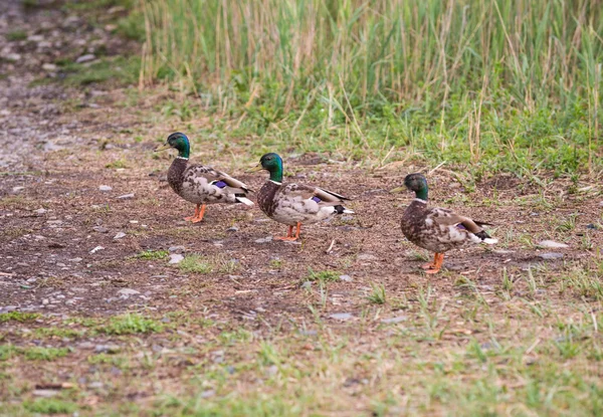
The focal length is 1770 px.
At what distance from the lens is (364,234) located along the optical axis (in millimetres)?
13883

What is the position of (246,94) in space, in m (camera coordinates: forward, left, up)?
(20.42, 0.63, 1.31)

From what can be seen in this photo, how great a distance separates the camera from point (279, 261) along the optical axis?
1265 centimetres

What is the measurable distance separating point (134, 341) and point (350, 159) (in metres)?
8.27

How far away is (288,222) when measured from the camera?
534 inches

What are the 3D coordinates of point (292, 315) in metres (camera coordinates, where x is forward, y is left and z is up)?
(10.41, 0.05, -0.63)

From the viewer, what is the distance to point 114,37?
98.3 ft

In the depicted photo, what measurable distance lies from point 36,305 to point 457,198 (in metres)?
5.65

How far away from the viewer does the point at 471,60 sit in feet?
63.8

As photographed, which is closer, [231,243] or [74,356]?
[74,356]

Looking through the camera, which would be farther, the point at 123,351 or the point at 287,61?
the point at 287,61

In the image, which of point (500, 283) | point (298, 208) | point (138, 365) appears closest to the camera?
point (138, 365)

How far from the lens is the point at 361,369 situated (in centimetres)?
880

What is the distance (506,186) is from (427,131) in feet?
9.11

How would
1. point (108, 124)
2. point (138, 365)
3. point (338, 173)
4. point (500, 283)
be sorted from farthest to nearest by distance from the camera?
point (108, 124), point (338, 173), point (500, 283), point (138, 365)

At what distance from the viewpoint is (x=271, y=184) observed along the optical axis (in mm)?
13820

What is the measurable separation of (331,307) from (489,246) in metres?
2.58

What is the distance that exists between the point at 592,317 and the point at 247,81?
1196 centimetres

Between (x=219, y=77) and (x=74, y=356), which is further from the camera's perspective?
(x=219, y=77)

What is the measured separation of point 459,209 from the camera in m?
15.0

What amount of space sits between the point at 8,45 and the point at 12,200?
1454 centimetres

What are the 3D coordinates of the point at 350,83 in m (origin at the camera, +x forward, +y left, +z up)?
(19.66, -0.54, 1.39)

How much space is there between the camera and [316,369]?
342 inches
